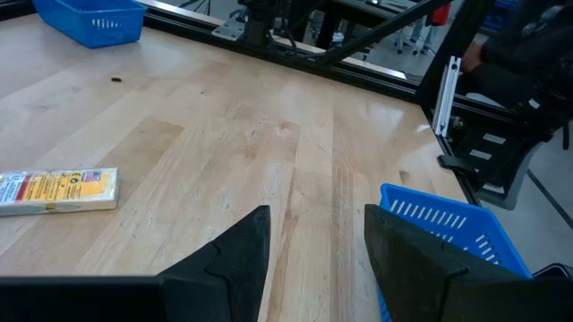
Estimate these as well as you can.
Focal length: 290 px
The yellow pack is where the blue slatted plastic basket at x=462, y=223 has to end up. Which way does it move, left or right? Left.
Quick check: if the gripper pushes 3.3 inches straight ahead, do the fingertips stop short of the yellow pack? Yes.
